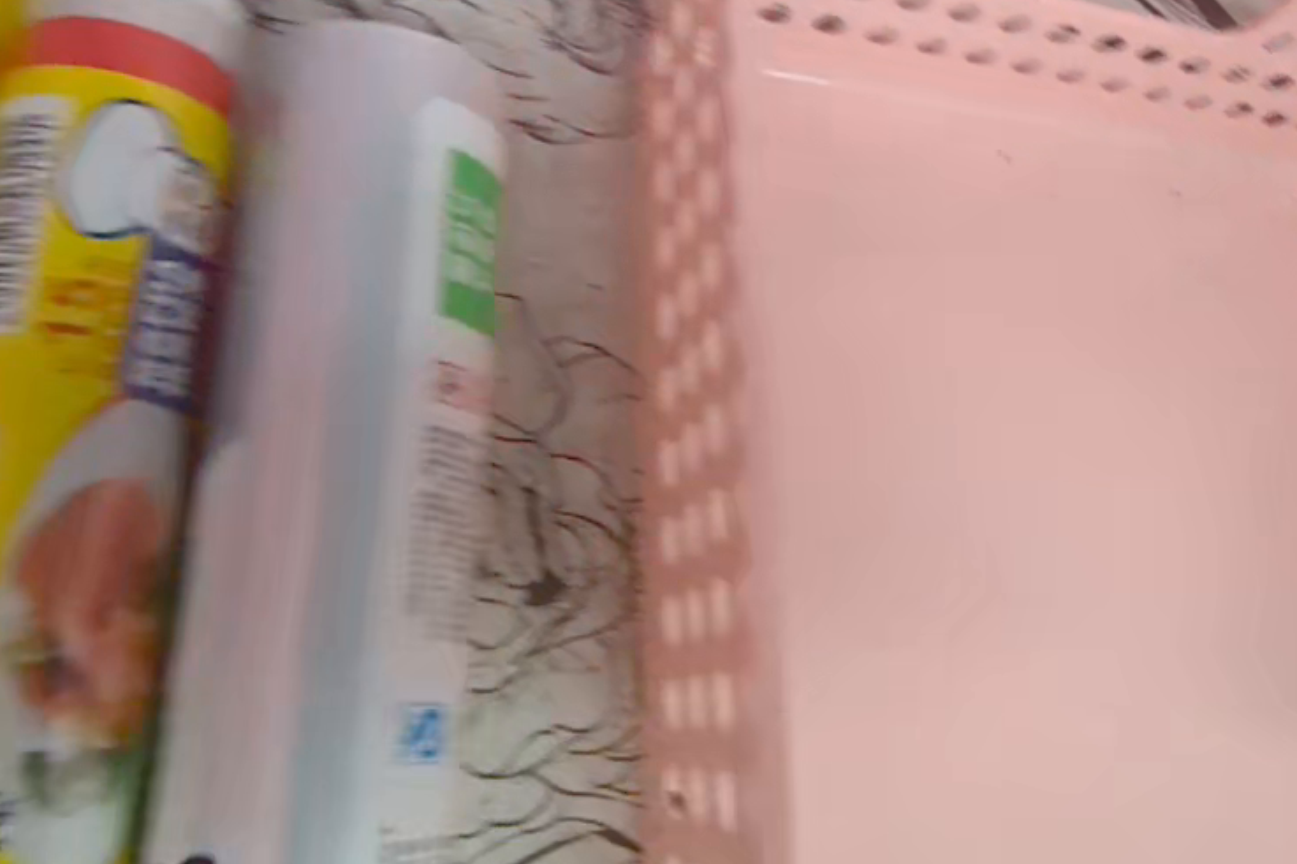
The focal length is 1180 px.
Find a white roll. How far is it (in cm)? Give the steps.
Pixel: (333, 556)
Opposite edges: (170, 681), (461, 705)
Apparent span = √((461 − 170)² + (705 − 681)²) = 292 px
Physical span ≈ 4.5 cm
Depth = focal length × physical span ÷ apparent span = 1180 × 4.5 ÷ 292 = 18.2 cm
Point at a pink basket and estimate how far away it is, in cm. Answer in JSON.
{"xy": [1190, 565], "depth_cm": 31.3}
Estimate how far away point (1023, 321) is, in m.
0.315
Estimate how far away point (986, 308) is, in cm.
31.2
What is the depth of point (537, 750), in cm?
23.7
